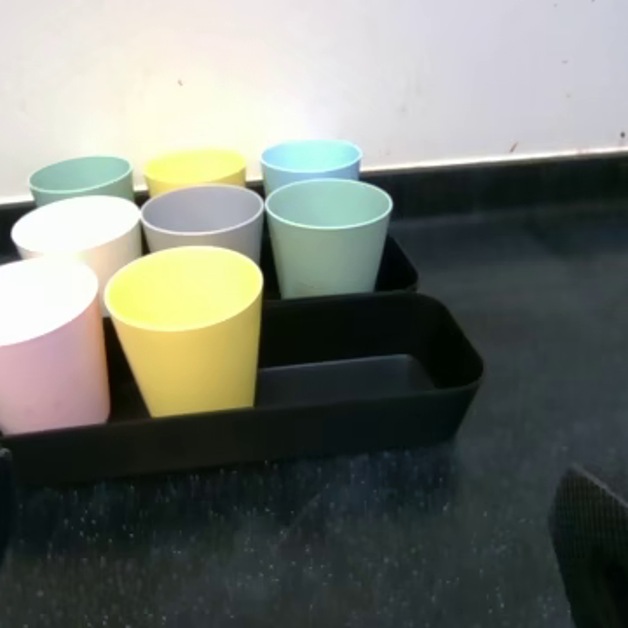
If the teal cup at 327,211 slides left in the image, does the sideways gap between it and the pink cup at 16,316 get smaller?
Yes.
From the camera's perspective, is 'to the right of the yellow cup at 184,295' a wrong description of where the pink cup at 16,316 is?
Yes.
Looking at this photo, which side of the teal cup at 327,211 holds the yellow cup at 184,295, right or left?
Left.
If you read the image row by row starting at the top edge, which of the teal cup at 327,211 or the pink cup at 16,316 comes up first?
The teal cup.
